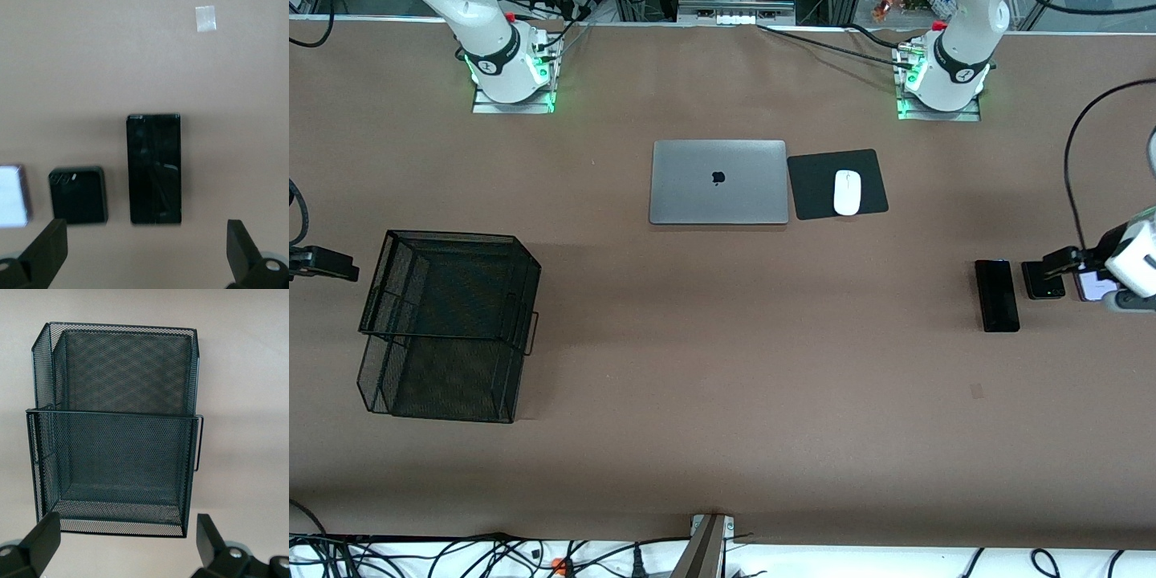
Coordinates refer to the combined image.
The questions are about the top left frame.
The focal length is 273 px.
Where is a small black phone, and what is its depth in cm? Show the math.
Location: (79, 195)
Opposite edges: (51, 197), (105, 194)
Apparent size = √((105 - 51)² + (197 - 194)²) = 54 px
Physical size ≈ 7.5 cm
Depth = focal length · physical size / apparent size = 273 · 7.5 / 54 = 37.9 cm
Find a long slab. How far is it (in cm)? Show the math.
Location: (154, 168)
Opposite edges: (128, 169), (180, 168)
Apparent size = √((180 - 128)² + (169 - 168)²) = 52 px
Physical size ≈ 6.9 cm
Depth = focal length · physical size / apparent size = 273 · 6.9 / 52 = 36.2 cm
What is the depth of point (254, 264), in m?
0.109
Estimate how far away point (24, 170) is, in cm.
38.2
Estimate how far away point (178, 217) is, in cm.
37.7
